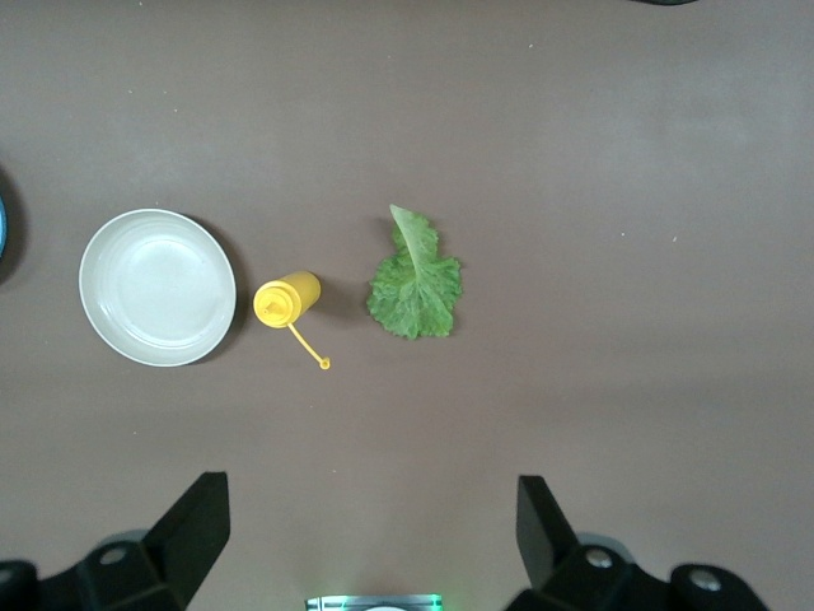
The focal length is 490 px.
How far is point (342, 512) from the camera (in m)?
0.686
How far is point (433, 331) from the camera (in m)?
0.628
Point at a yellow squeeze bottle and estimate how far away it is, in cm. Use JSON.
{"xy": [286, 298], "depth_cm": 48.4}
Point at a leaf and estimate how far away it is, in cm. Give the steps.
Location: (416, 285)
Edges: (402, 337), (432, 227)
Apparent size = sqrt((432 - 402)**2 + (337 - 227)**2) = 114 px
Physical size ~ 14.2 cm
Distance from the camera = focal length * physical size / apparent size = 490 * 14.2 / 114 = 61.0 cm
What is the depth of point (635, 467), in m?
0.664
